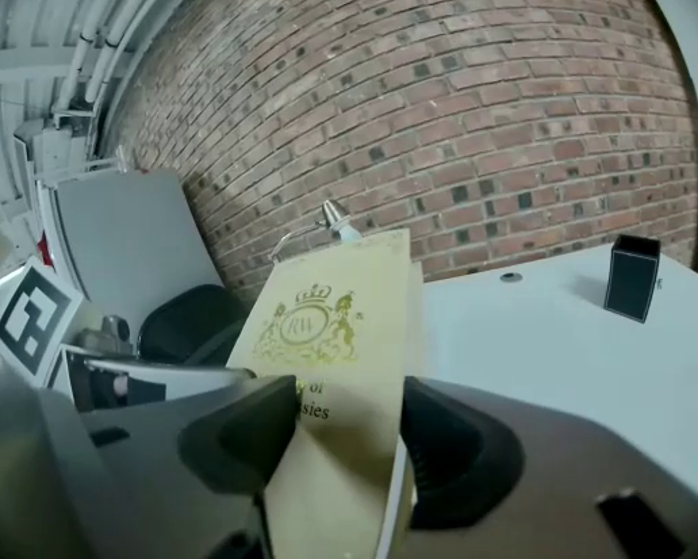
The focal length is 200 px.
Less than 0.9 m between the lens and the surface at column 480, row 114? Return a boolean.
True
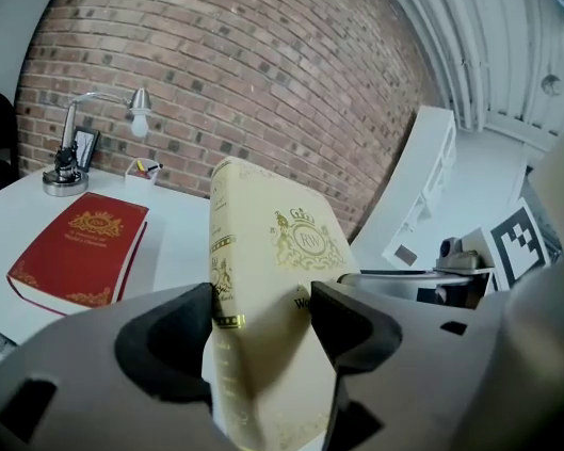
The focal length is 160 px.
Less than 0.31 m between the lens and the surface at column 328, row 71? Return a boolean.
False
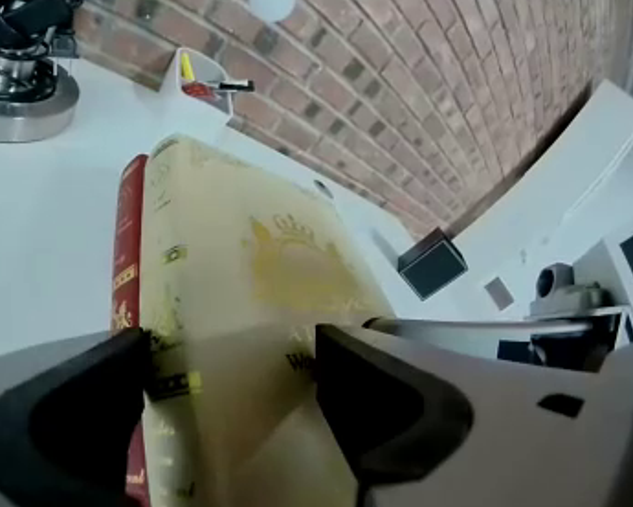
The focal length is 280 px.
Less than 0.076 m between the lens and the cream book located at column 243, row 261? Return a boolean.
False
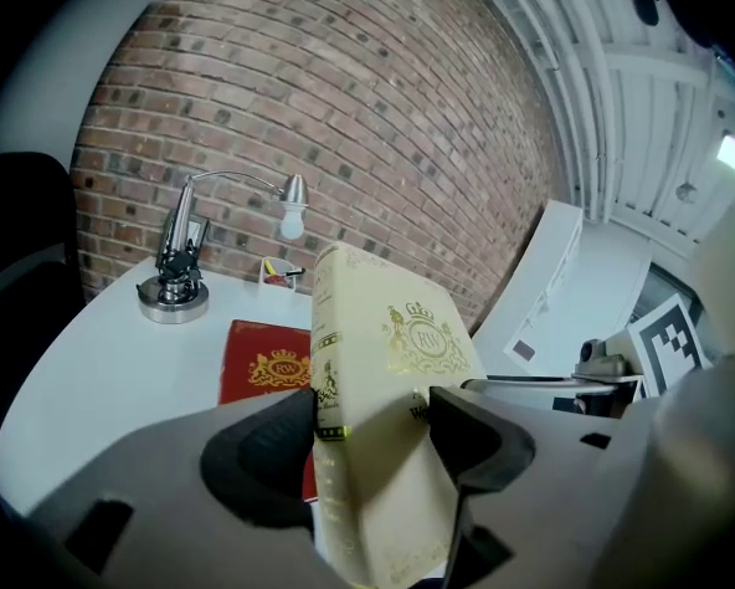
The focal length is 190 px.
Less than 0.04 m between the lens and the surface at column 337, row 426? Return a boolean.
False
